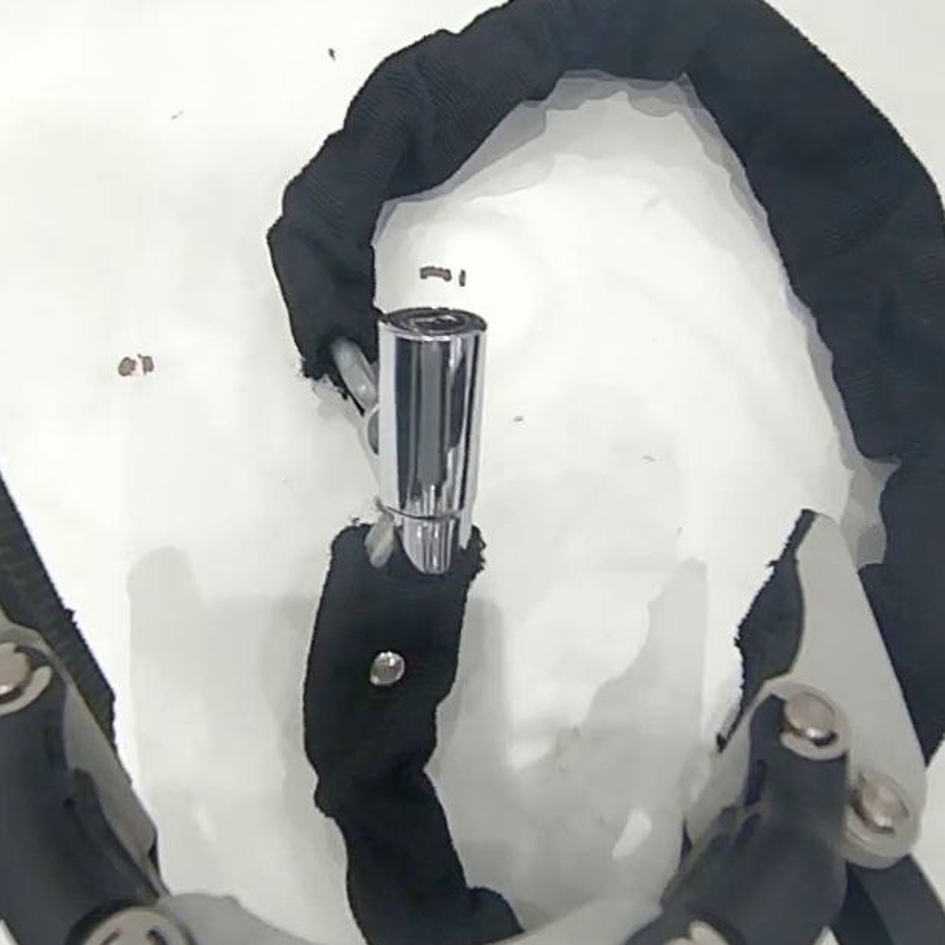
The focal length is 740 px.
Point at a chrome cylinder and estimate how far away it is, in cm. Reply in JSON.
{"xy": [430, 349], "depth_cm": 10.7}
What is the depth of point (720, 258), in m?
0.18
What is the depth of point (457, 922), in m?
0.14
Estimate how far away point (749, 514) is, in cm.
16.4
